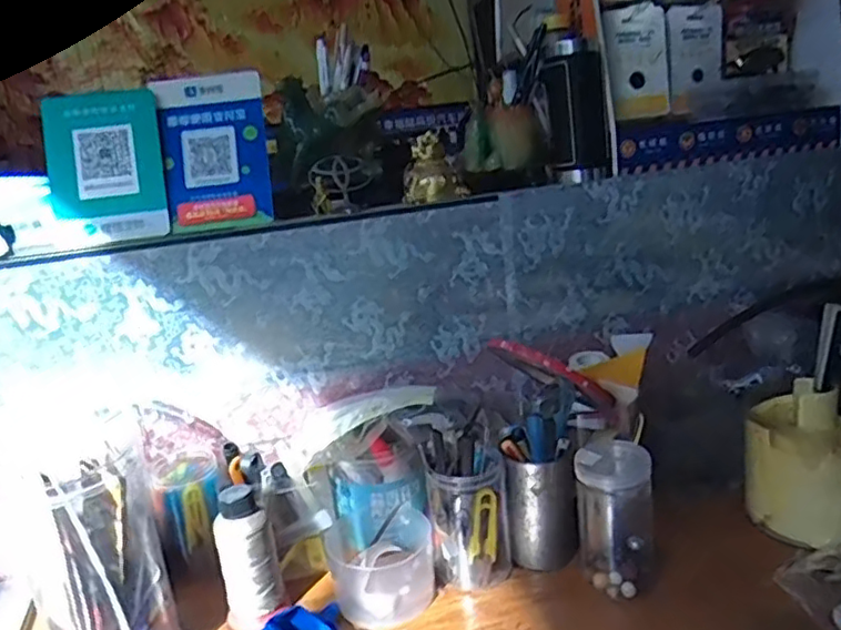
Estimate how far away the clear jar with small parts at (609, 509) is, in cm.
60.0
